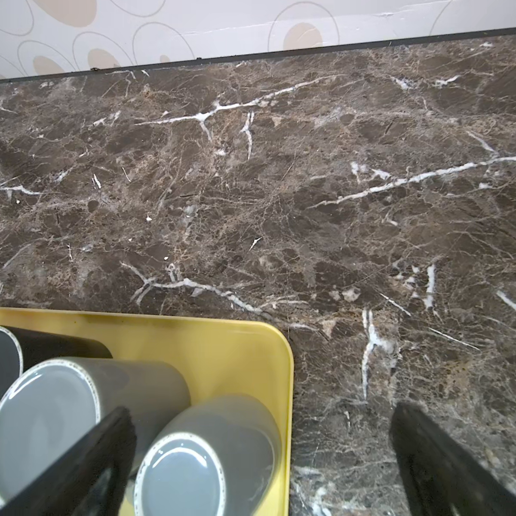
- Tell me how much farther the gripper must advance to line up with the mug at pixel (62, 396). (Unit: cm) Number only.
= 5.6
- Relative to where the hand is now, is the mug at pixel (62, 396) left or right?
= left
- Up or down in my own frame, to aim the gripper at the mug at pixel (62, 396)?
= down
